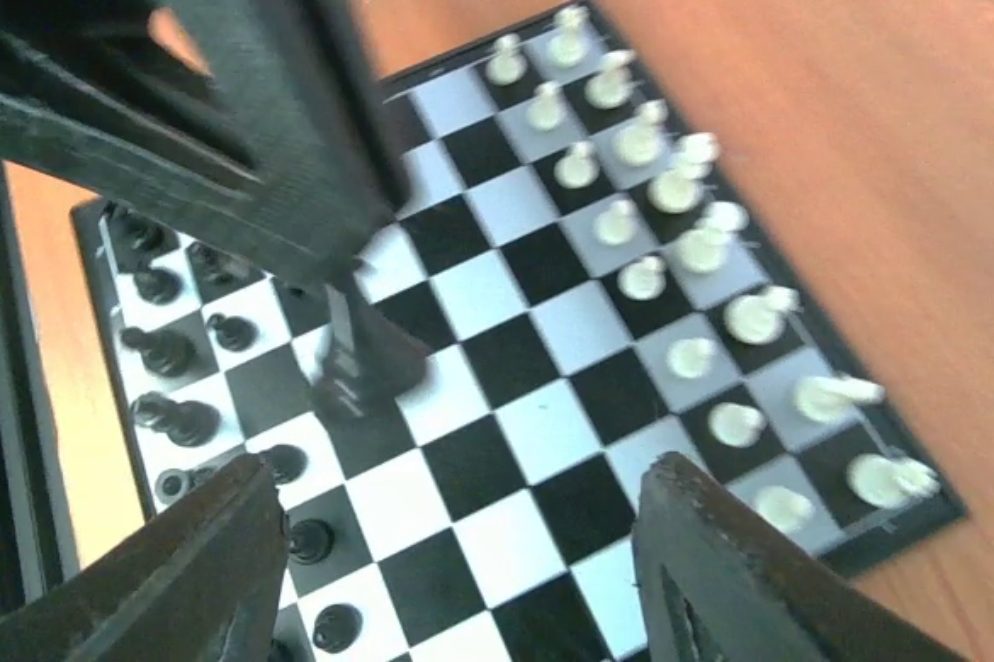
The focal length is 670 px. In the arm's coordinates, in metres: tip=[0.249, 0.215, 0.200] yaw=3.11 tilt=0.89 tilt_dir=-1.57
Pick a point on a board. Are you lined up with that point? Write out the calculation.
Board: at (478, 504)
Spot straight below the gripper: (479, 535)
Error right in the picture ≈ 0.000 m
Error up in the picture ≈ 0.011 m
Picture right, in the arm's axes = (cos(yaw), sin(yaw)) = (cos(3.11), sin(3.11)) = (-1.000, 0.032)
Picture up, in the arm's axes = (-sin(yaw), cos(yaw)) = (-0.032, -1.000)
Move = error right * picture right + error up * picture up = 0.000 * (-1.000, 0.032) + 0.011 * (-0.032, -1.000) = (0.000, -0.011) m
Target = tip + move = (0.249, 0.215) + (0.000, -0.011) = (0.249, 0.204) m
Length of the move = sqrt(0.000^2 + (-0.011)^2) = 0.011 m
Lined up (within 0.02 m)? 0.011 < 0.02, so yes
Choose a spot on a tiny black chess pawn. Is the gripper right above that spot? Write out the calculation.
Tiny black chess pawn: at (191, 423)
Spot straight below the gripper: (479, 535)
Error right in the picture ≈ -0.112 m
Error up in the picture ≈ 0.038 m
Picture right, in the arm's axes = (cos(yaw), sin(yaw)) = (cos(3.11), sin(3.11)) = (-1.000, 0.032)
Picture up, in the arm's axes = (-sin(yaw), cos(yaw)) = (-0.032, -1.000)
Move = error right * picture right + error up * picture up = -0.112 * (-1.000, 0.032) + 0.038 * (-0.032, -1.000) = (0.111, -0.042) m
Target = tip + move = (0.249, 0.215) + (0.111, -0.042) = (0.360, 0.173) m
Length of the move = sqrt(0.111^2 + (-0.042)^2) = 0.119 m
Lined up (within 0.02 m)? 0.119 >= 0.02, so no
